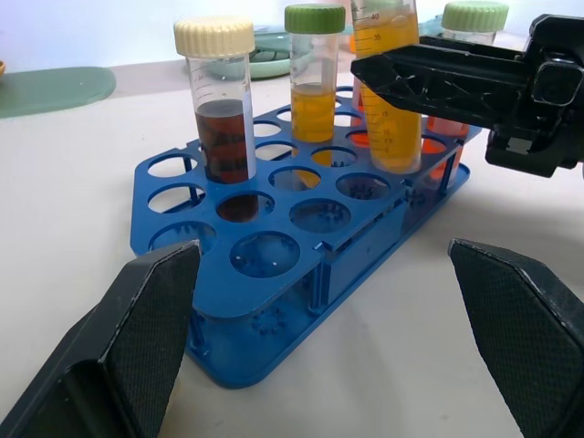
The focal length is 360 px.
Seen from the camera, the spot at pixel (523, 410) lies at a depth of 71 mm.
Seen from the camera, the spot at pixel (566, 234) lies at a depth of 220 mm.
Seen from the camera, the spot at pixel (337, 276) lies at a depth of 163 mm.
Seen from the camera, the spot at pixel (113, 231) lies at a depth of 229 mm.
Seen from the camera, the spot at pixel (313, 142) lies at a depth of 233 mm.
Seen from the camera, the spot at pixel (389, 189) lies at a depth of 190 mm.
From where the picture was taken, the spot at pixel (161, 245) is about 161 mm away.
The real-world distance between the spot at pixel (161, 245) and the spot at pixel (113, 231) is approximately 88 mm.
